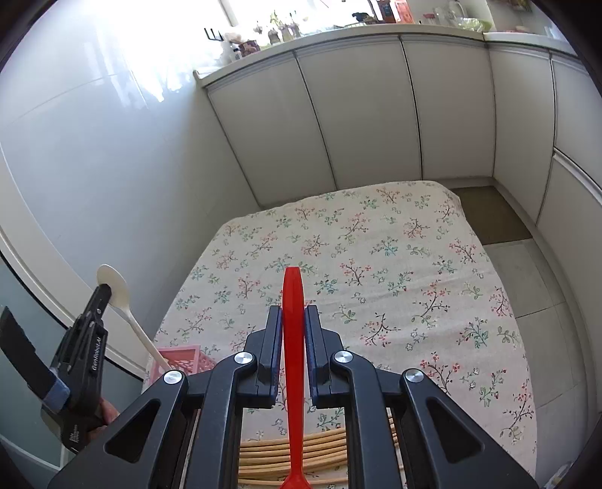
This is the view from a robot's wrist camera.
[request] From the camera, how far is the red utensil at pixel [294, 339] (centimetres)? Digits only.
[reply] 11.0
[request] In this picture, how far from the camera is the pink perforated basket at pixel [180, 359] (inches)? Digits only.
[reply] 9.9
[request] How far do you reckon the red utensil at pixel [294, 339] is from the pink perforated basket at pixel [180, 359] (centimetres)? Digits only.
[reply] 22.6
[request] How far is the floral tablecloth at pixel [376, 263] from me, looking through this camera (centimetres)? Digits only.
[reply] 37.0
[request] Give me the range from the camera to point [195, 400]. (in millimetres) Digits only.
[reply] 64
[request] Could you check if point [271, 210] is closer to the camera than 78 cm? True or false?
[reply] True.
